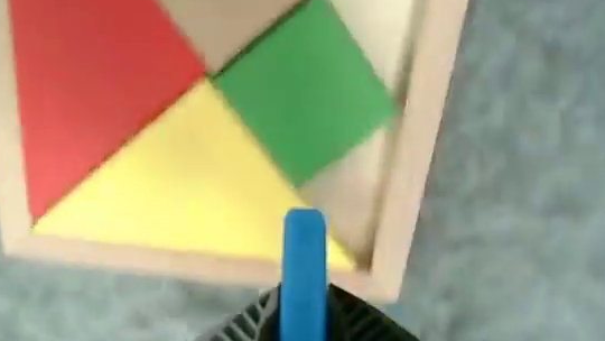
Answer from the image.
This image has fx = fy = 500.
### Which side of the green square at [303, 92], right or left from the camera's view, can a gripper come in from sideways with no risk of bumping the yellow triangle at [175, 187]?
Right.

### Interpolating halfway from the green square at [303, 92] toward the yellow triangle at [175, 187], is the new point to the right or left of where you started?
Left.

